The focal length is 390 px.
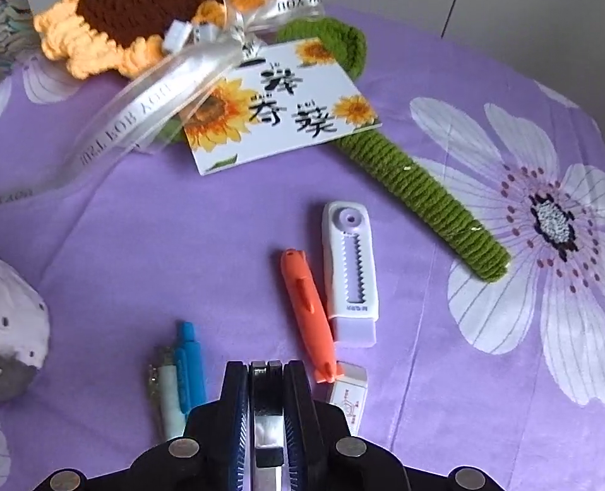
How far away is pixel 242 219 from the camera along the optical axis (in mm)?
208

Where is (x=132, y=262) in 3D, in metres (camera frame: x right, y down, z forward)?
(-0.087, 0.008, 0.186)

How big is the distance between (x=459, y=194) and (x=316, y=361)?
0.489 ft

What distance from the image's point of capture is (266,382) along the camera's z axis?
4.56 inches

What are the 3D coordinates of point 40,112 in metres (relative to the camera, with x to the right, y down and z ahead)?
(-0.198, -0.107, 0.238)

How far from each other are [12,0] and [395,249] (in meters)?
1.029

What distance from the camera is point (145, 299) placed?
0.178m

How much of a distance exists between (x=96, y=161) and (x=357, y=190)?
0.151 m

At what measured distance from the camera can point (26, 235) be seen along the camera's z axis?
18.5 cm

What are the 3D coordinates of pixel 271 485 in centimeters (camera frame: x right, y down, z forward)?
(-0.9, 7.9, 11.2)

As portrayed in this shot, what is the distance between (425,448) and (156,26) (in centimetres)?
30.8

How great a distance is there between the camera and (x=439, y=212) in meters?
0.206

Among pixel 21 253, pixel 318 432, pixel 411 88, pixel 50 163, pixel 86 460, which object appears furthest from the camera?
pixel 411 88

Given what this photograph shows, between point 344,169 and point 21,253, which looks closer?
point 21,253

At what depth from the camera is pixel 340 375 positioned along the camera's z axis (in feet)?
0.538

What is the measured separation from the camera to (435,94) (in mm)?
293

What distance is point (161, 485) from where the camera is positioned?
60 millimetres

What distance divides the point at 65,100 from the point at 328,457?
0.300m

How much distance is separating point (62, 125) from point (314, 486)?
0.275 m

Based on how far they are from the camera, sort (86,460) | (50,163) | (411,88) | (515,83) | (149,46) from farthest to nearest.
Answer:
1. (515,83)
2. (411,88)
3. (149,46)
4. (50,163)
5. (86,460)

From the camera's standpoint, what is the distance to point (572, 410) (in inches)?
6.89

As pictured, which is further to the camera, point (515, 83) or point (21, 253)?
point (515, 83)

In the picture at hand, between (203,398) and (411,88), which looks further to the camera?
(411,88)
